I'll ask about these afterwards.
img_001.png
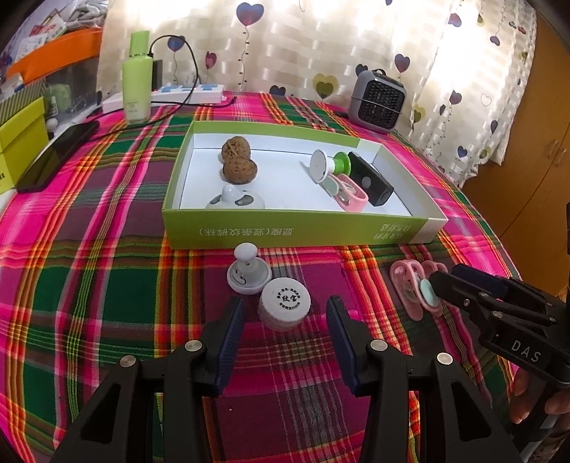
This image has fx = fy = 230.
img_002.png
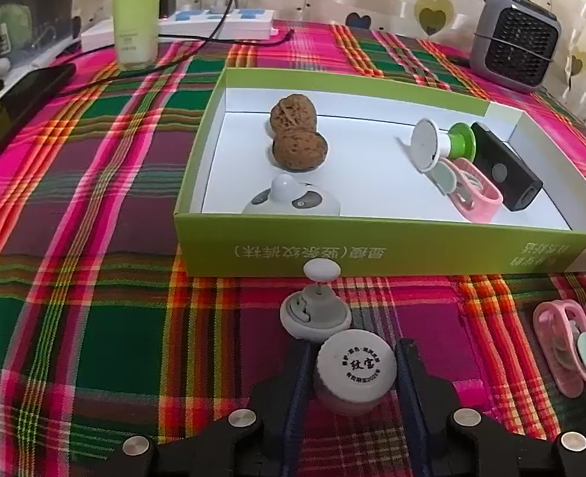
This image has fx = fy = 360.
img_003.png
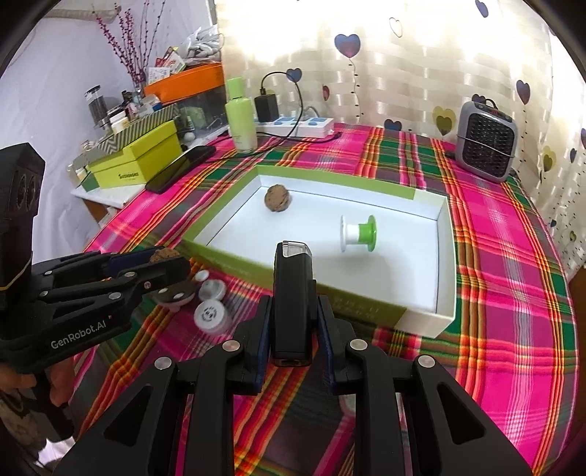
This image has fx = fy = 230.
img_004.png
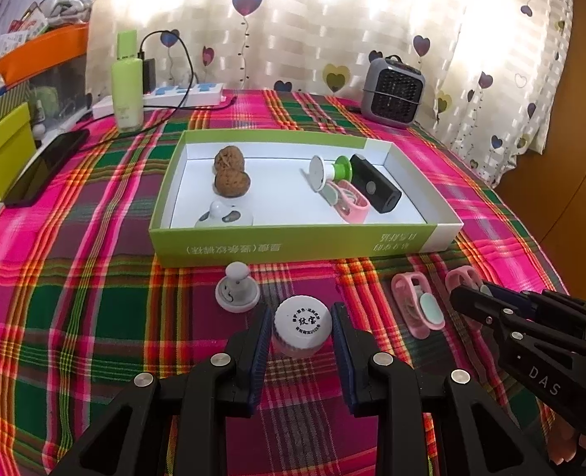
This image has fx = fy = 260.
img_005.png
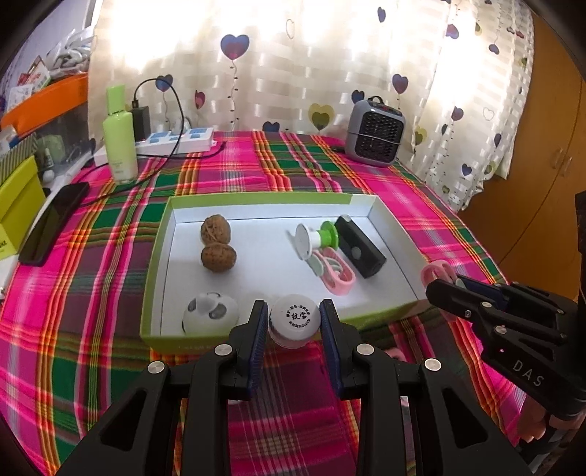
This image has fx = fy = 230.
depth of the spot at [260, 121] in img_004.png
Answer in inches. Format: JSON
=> {"result_in": 13.8}
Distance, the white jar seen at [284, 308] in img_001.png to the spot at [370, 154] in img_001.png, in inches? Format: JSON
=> {"result_in": 9.8}
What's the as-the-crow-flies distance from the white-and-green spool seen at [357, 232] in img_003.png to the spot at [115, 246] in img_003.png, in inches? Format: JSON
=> {"result_in": 13.2}
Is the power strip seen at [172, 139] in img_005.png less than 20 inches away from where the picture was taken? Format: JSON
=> {"result": true}
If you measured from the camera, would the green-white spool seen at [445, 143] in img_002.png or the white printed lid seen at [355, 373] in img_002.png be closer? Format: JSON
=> {"result": "white printed lid"}
